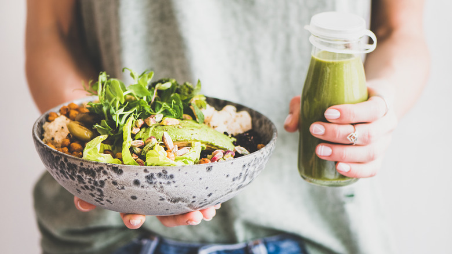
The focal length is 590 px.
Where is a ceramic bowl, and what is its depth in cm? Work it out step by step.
Location: (157, 179)
Endpoints: (55, 179), (263, 167)
Apparent size = √((263 - 55)² + (179 - 167)²) = 208 px
Physical size ≈ 17.7 cm
Depth = focal length · physical size / apparent size = 590 · 17.7 / 208 = 50.2 cm
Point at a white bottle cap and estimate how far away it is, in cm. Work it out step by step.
Location: (341, 28)
Endpoints: (310, 21), (375, 37)
Apparent size = √((375 - 310)² + (37 - 21)²) = 67 px
Physical size ≈ 6.4 cm
Depth = focal length · physical size / apparent size = 590 · 6.4 / 67 = 56.4 cm
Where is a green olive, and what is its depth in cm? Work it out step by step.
Location: (80, 131)
Endpoints: (67, 124), (92, 138)
Apparent size = √((92 - 67)² + (138 - 124)²) = 29 px
Physical size ≈ 2.6 cm
Depth = focal length · physical size / apparent size = 590 · 2.6 / 29 = 52.9 cm
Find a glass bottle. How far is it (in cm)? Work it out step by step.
Location: (331, 86)
Endpoints: (314, 182), (343, 13)
Apparent size = √((343 - 314)² + (182 - 13)²) = 171 px
Physical size ≈ 17.0 cm
Depth = focal length · physical size / apparent size = 590 · 17.0 / 171 = 58.7 cm
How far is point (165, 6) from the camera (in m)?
0.770
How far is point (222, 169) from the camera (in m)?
0.502
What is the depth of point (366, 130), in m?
0.583
